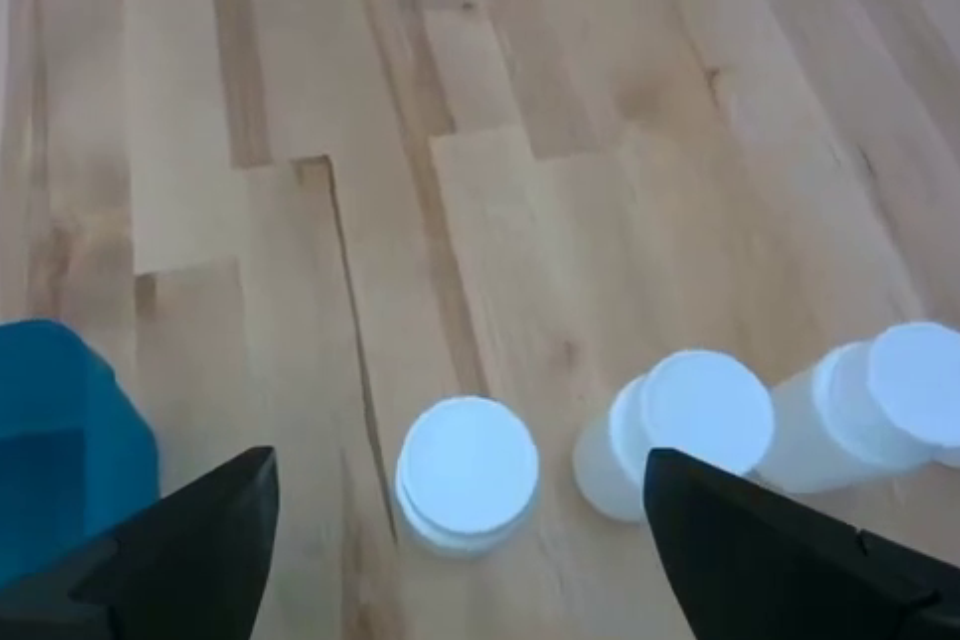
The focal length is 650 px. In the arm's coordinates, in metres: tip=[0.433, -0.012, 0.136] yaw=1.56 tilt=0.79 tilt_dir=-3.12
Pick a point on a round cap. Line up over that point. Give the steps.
Round cap: pixel (470, 454)
Spot straight below the gripper: (455, 544)
Gap right in the image ~ 0.004 m
Gap up in the image ~ 0.022 m
Image right, in the arm's axes = (cos(yaw), sin(yaw)) = (cos(1.56), sin(1.56)) = (0.011, 1.000)
Image up, in the arm's axes = (-sin(yaw), cos(yaw)) = (-1.000, 0.011)
Move = gap right * image right + gap up * image up = 0.004 * (0.011, 1.000) + 0.022 * (-1.000, 0.011) = (-0.022, 0.004) m
Target = tip + move = (0.433, -0.012) + (-0.022, 0.004) = (0.411, -0.008) m
Distance to move = sqrt((-0.022)**2 + 0.004**2) = 0.022 m
Lined up already (within 0.02 m)? 0.022 >= 0.02, so no
